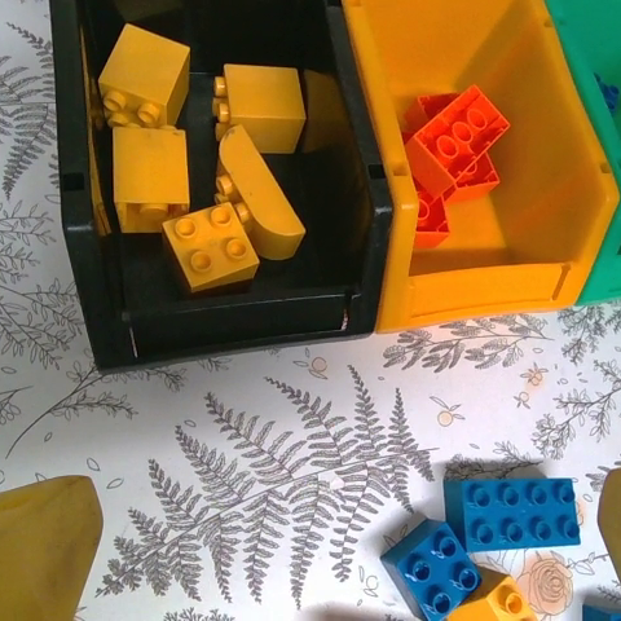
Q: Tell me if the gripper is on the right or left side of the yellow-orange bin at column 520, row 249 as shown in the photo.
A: Left.
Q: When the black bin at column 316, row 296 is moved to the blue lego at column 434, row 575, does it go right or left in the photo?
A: Right.
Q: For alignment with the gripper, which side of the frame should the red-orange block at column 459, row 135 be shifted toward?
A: Left.
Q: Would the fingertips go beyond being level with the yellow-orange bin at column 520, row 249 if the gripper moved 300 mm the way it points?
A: Yep.
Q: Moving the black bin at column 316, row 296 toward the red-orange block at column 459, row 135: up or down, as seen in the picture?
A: Up.
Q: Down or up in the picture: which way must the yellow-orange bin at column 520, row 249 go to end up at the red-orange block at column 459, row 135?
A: Up.
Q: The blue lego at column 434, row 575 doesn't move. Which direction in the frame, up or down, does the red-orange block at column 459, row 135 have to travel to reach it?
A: Down.
